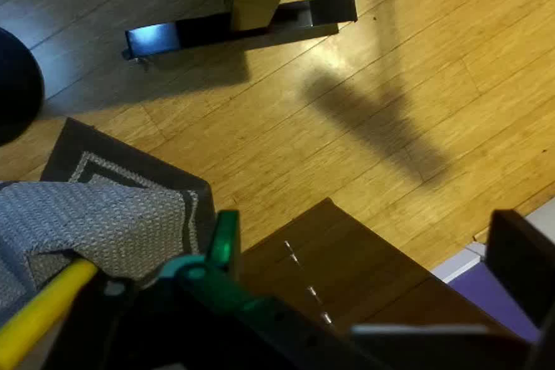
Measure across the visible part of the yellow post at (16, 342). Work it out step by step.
Actual span ≈ 6.2 cm
Endpoints: (2, 326), (26, 353)
Apparent span = √((26 − 2)² + (353 − 326)²) = 36 px
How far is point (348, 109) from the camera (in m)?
1.431
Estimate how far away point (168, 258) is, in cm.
136.5
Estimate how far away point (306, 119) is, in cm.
142.0
